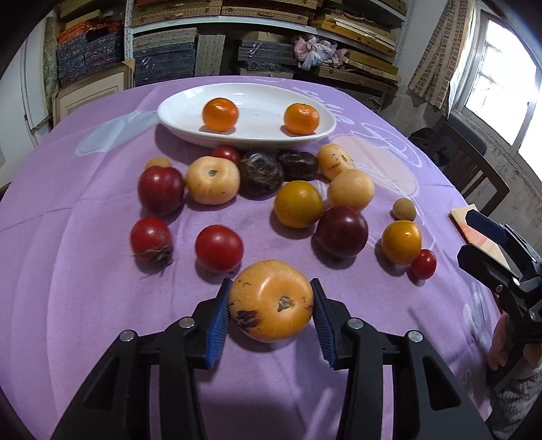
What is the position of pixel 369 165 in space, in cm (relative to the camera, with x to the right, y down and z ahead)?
(14.1, -9.5, 26.8)

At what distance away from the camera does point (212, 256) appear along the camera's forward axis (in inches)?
4.76

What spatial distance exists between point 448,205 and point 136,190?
44.5 centimetres

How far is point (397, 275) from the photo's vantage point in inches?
6.25

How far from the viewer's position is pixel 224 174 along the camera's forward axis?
0.523ft

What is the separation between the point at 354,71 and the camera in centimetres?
104.6

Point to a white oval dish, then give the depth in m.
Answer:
(189, 112), 0.272 m

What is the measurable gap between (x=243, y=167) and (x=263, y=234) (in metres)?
0.06

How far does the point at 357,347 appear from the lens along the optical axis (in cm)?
6.5

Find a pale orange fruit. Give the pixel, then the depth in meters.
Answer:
(271, 300), 0.094 meters

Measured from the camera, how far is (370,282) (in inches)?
5.95

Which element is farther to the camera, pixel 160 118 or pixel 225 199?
pixel 160 118

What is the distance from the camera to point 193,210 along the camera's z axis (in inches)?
6.56

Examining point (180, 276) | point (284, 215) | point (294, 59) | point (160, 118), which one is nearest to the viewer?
point (180, 276)

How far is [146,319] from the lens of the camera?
4.22 inches

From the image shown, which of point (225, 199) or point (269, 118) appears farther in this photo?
point (269, 118)

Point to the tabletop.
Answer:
[85,271]

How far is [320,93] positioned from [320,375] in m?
0.66

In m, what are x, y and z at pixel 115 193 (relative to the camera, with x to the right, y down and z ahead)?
(-0.160, -0.038, 0.165)

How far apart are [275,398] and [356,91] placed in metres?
1.70
